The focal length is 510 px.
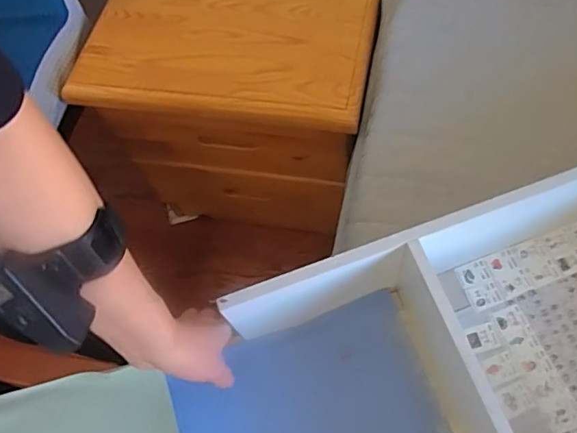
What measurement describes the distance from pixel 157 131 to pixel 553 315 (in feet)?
2.102

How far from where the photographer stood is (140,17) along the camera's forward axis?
82.1 centimetres

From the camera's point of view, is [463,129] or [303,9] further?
[303,9]

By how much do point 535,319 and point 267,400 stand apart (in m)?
0.319

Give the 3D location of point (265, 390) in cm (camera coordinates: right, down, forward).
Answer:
(-2.3, 18.9, 55.2)

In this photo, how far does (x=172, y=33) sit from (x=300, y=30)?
201 mm

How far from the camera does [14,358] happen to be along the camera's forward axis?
648mm

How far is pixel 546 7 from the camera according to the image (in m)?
0.718

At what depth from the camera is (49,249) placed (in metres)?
0.337

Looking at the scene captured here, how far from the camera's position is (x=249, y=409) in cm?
54.4

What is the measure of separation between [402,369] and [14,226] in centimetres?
39.8

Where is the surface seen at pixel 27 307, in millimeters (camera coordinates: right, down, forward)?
(-151, 53, 312)

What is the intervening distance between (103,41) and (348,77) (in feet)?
1.256

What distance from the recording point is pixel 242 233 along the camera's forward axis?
114.3cm

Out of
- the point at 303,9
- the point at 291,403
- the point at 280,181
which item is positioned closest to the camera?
the point at 291,403

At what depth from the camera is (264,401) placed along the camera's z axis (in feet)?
1.796

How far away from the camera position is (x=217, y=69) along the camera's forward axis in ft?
2.491

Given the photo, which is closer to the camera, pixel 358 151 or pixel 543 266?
pixel 543 266

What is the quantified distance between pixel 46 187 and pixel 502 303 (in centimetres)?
48.4

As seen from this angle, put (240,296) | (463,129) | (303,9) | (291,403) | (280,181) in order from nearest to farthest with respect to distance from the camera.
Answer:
(240,296)
(291,403)
(463,129)
(303,9)
(280,181)

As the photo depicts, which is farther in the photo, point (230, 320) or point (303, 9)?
point (303, 9)

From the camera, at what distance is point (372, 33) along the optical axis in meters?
0.764

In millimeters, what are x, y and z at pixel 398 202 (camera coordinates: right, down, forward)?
(143, -18, 641)
